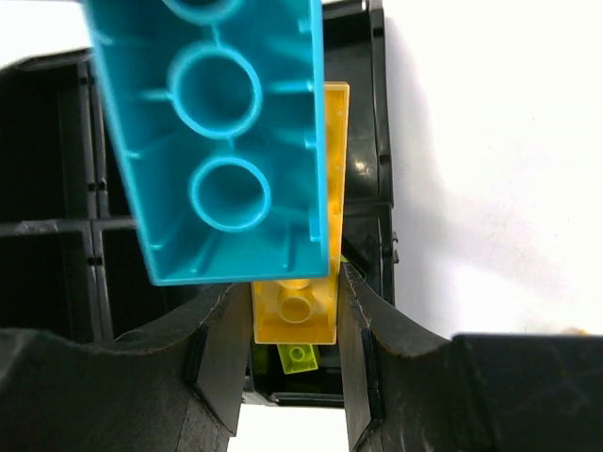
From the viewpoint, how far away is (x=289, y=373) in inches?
13.14

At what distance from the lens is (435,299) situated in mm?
331

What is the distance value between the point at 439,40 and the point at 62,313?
18.29 inches

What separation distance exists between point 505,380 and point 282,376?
0.332 meters

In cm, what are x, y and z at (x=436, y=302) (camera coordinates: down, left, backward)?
(7.1, -11.5, -33.1)

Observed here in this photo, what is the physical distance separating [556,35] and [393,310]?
13.07 inches

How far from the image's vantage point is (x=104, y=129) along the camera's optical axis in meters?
0.305

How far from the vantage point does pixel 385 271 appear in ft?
0.851

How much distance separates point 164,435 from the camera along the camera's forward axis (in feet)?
0.210

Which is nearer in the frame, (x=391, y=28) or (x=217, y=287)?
(x=217, y=287)

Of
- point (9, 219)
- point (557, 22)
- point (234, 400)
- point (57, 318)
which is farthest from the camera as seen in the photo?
point (57, 318)

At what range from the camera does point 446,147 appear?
1.066ft

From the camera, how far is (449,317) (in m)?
0.329

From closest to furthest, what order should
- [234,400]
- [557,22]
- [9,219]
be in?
[234,400], [557,22], [9,219]

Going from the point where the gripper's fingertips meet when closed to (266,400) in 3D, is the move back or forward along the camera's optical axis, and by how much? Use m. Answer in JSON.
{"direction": "forward", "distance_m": 0.163}

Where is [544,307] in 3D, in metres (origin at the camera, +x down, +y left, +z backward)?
(0.072, -0.202, -0.313)

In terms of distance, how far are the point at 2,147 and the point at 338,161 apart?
0.379 meters

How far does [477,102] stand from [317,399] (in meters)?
0.291

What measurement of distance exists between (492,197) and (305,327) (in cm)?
25.0

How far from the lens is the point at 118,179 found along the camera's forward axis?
1.039ft

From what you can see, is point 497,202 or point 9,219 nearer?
point 497,202

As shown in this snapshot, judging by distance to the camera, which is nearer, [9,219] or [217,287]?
[217,287]

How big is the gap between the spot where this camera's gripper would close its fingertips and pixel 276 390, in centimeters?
21.6

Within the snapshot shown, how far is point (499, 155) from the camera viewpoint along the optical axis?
31.6 cm

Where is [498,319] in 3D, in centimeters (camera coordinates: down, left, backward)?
(8.4, -16.6, -32.1)

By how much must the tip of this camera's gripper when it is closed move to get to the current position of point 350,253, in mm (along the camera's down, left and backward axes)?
(8, -43, -184)

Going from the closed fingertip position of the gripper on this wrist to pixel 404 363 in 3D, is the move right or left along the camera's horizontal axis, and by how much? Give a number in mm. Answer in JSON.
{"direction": "right", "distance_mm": 16}
